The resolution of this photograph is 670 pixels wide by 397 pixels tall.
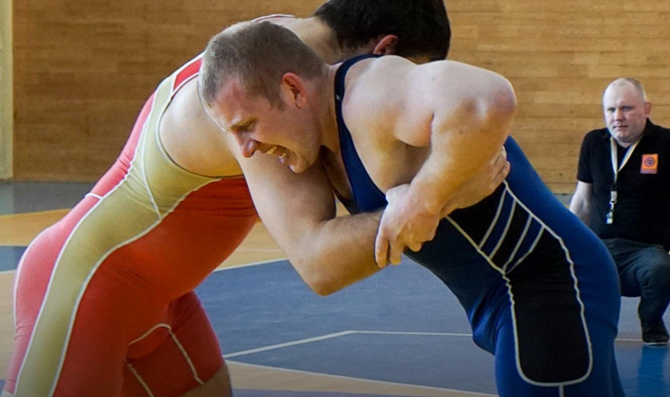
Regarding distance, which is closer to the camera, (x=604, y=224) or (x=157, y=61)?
(x=604, y=224)

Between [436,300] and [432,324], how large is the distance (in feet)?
4.83

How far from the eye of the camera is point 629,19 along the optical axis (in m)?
23.6

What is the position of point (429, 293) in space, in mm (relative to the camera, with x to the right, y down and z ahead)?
(546, 548, 12926)

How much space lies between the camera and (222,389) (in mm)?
5561

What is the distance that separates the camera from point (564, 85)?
23951 mm

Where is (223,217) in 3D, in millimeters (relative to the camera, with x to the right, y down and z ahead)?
(-253, 42, 5078)

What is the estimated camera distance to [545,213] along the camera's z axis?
4.29 metres

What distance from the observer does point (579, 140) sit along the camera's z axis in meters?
23.8

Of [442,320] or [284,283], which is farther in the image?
[284,283]

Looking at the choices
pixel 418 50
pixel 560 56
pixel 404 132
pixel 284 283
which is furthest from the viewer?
pixel 560 56

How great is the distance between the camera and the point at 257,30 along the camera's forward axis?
13.6 ft

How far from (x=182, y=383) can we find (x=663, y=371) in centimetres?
381

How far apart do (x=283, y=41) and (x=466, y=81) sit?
51 cm

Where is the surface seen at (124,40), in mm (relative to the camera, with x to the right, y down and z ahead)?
(-2479, -1860, 26306)

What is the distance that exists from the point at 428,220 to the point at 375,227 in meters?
0.17

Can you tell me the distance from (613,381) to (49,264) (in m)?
1.33

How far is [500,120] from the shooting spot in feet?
12.4

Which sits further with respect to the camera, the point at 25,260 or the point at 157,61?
the point at 157,61

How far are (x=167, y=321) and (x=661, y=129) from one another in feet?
18.5

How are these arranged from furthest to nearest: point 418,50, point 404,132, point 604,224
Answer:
point 604,224, point 418,50, point 404,132

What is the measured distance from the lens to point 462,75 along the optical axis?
3.81m

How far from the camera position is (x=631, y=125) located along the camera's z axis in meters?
10.5
